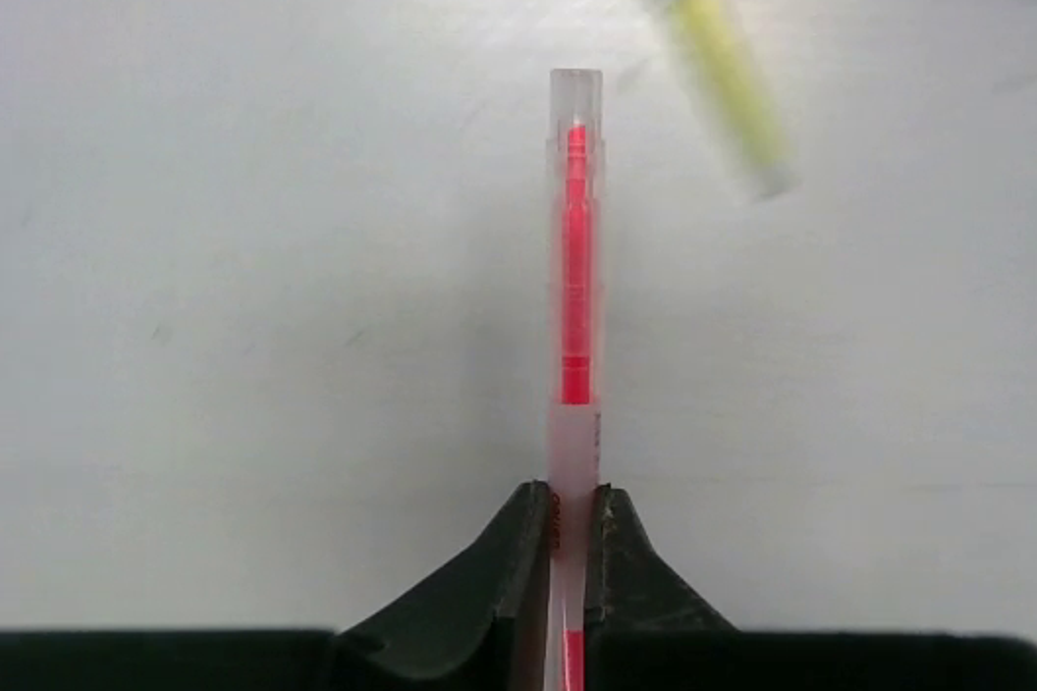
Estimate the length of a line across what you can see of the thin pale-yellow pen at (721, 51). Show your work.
Actual size ≈ 1.6 cm
Edge pixels: (685, 73), (743, 40)
Size in the image = √((743 - 685)² + (73 - 40)²) = 67 px
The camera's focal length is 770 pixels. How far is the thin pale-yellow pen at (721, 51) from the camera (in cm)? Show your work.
Depth = focal length · actual size / size in the image = 770 · 1.6 / 67 = 18.4 cm
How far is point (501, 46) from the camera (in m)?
0.19
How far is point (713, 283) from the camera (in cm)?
21.2
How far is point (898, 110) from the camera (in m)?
0.20
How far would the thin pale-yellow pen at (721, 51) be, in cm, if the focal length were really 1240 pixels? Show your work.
Depth = focal length · actual size / size in the image = 1240 · 1.6 / 67 = 29.6 cm
